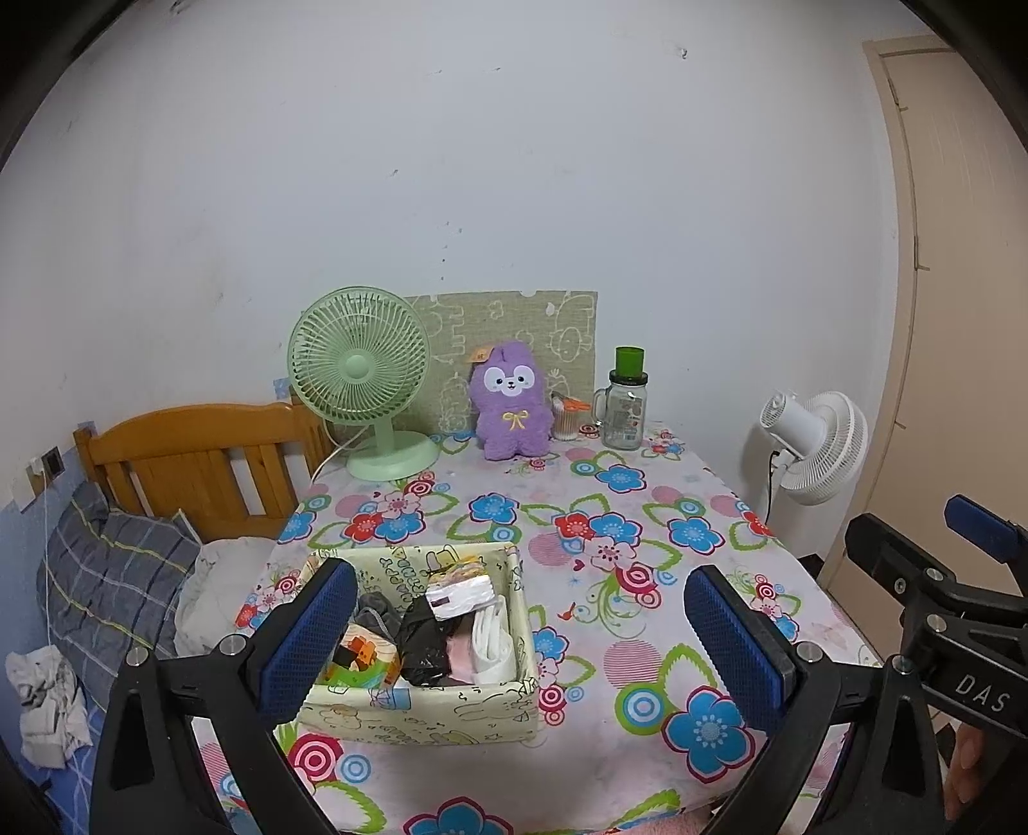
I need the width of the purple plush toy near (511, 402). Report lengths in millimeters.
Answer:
130 millimeters
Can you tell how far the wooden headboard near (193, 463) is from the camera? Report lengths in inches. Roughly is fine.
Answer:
29 inches
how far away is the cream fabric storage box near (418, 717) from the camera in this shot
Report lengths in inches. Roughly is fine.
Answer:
9 inches
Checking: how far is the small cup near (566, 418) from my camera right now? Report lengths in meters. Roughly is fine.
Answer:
0.75 meters
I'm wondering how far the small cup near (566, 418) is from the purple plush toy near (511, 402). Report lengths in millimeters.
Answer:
122 millimeters
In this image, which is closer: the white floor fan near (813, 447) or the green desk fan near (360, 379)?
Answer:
the green desk fan
